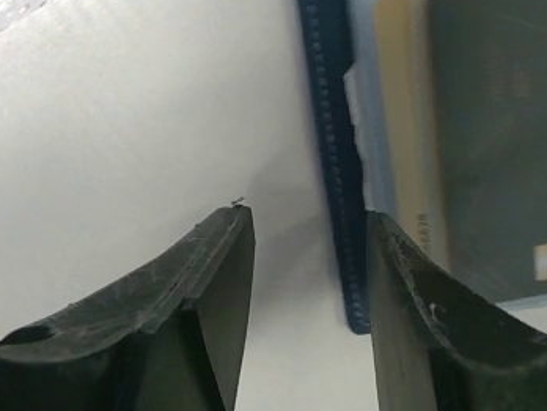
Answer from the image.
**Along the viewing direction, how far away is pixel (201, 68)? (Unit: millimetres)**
151 millimetres

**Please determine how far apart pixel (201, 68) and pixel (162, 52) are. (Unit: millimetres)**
10 millimetres

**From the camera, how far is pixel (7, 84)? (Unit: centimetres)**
15.3 centimetres

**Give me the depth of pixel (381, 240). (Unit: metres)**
0.119 metres

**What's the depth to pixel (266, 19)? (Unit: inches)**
5.7 inches

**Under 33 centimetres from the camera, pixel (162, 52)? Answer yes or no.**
yes

